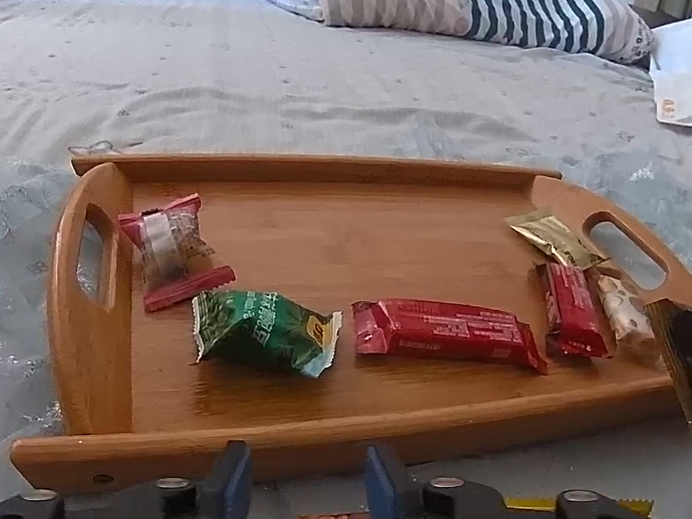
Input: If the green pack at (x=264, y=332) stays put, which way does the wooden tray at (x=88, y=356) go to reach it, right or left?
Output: right
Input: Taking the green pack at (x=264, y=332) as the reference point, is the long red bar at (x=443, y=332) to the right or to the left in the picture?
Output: right
